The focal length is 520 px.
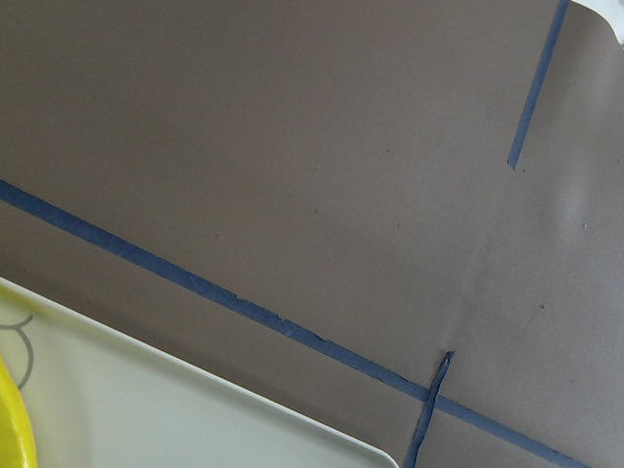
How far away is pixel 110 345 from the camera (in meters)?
0.30

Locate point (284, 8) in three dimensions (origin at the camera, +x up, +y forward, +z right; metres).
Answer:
(0.159, 0.371, -0.019)

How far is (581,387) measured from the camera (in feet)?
1.48

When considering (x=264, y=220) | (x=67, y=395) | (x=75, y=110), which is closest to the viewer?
(x=67, y=395)

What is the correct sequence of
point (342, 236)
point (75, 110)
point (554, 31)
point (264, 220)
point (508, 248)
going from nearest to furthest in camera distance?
point (75, 110) < point (264, 220) < point (342, 236) < point (508, 248) < point (554, 31)

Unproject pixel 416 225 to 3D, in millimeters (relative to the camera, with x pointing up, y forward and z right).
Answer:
(7, 397, 80)

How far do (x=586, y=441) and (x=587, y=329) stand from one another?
3.80 inches

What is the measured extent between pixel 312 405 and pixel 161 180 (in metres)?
0.18

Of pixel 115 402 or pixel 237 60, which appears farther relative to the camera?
pixel 237 60

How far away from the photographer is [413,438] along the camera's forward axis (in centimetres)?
37.5

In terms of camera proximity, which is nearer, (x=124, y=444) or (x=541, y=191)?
(x=124, y=444)

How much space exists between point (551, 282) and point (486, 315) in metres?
0.08

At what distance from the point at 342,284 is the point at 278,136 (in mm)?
112

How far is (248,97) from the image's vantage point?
35.2cm

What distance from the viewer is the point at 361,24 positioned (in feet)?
1.30

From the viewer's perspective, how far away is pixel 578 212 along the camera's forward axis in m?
0.47

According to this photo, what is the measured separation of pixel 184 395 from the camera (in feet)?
1.02

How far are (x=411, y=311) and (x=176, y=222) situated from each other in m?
0.18

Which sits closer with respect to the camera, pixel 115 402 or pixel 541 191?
pixel 115 402

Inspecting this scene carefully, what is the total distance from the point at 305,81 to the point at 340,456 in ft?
0.85

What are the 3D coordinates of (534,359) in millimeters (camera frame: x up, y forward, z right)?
(-105, 431, 186)

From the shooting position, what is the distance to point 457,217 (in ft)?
1.36

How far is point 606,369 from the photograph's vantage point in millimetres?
465
